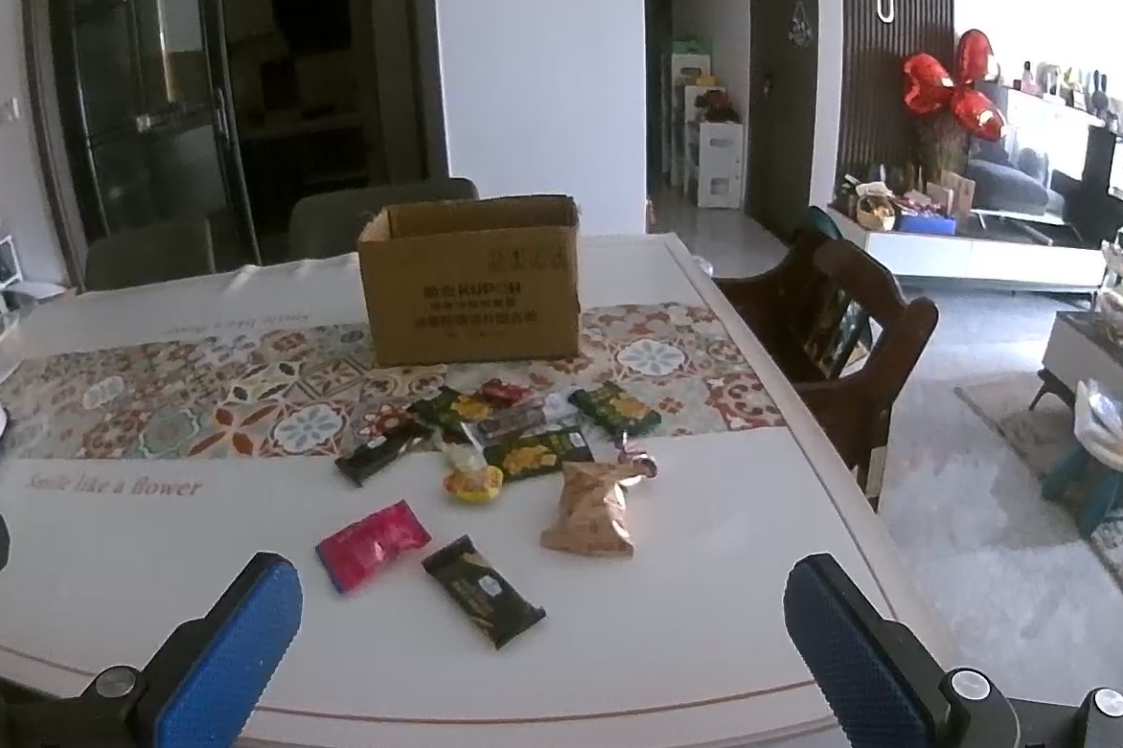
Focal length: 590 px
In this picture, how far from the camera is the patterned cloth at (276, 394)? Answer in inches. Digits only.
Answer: 24.4
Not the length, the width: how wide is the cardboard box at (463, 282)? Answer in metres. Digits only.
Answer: 0.225
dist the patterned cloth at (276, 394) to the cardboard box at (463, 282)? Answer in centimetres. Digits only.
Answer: 24.9
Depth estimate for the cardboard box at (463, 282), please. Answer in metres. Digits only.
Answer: 0.598
